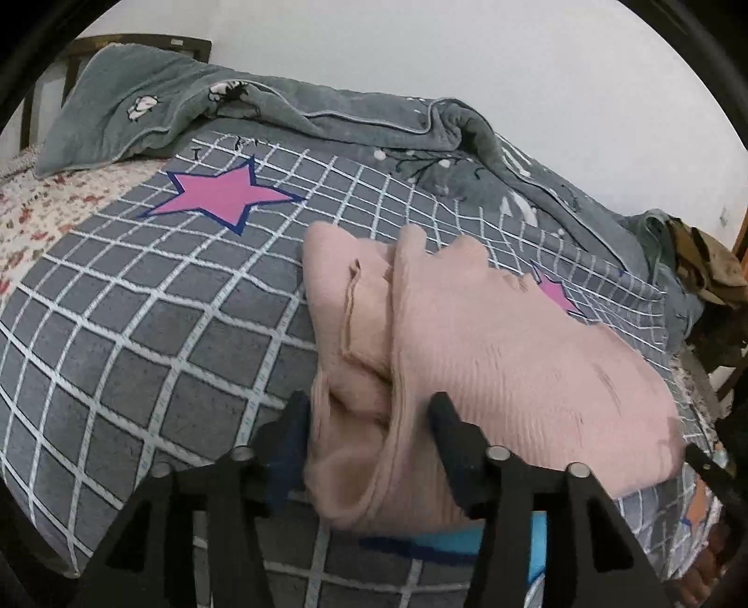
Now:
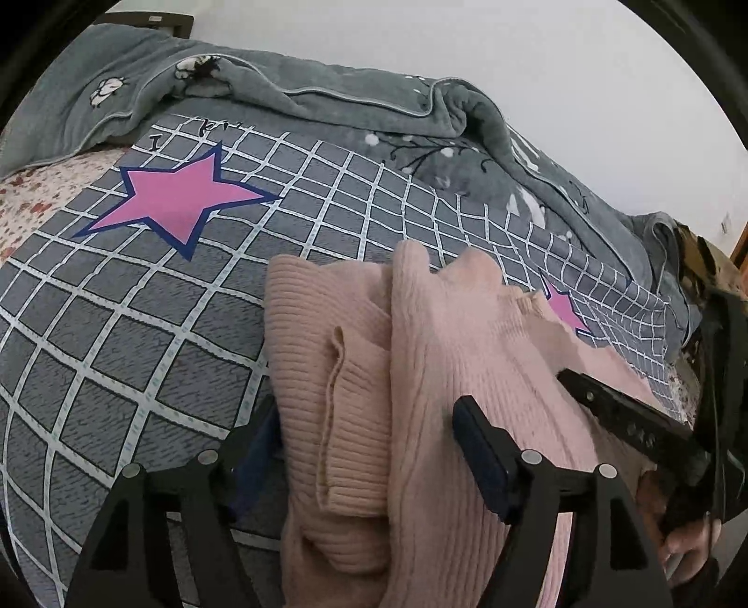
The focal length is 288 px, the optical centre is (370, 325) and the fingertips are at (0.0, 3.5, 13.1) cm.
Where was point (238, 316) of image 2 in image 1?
[280, 268]
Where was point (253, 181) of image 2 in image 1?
[283, 186]
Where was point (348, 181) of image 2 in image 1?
[360, 189]
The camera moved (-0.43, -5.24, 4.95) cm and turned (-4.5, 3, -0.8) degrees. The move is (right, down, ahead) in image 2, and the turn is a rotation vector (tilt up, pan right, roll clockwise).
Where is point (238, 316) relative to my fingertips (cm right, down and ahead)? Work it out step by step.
Same point in image 1: (280, 268)
Lens distortion: small
Corrected for the turn = (280, 268) rotated by (4.5, -3, 0.8) degrees = (262, 241)
Disparity in y = 241 - 316 = -75 px
Pixels from centre = 241 - 325 = -84 px
Depth = (focal length * move down - pixels from centre * move ahead) / disparity = (288 * (-5.24) - (-84) * 4.95) / (-75) = (-1509.12 - (-415.8)) / (-75) = -1093.32 / (-75) = 14.6 cm
Right of the camera ~ -7.2 cm
Down from the camera ~ -0.5 cm
From the fingertips = (right, down, depth) - fingertips = (-7.2, -0.5, 14.6) - (0.0, 3.5, 13.1) = (-7.2, -4.0, 1.5) cm
If I closed now, would that point be between the fingertips? no
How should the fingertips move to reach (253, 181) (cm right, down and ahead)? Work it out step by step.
Same point in image 1: (283, 186)
Lens distortion: large, but it mostly cancels out here
Corrected for the turn = (283, 186) rotated by (4.5, -3, 0.8) degrees = (264, 153)
Disparity in y = 153 - 181 = -28 px
Pixels from centre = 153 - 325 = -172 px
Depth = (focal length * move down - pixels from centre * move ahead) / disparity = (288 * (-5.24) - (-172) * 4.95) / (-28) = (-1509.12 - (-851.4)) / (-28) = -657.72 / (-28) = 23.5 cm
Right of the camera ~ -11.2 cm
Down from the camera ~ -13.8 cm
From the fingertips = (right, down, depth) - fingertips = (-11.2, -13.8, 23.5) - (0.0, 3.5, 13.1) = (-11.2, -17.3, 10.4) cm
If I closed now, would that point be between the fingertips? no
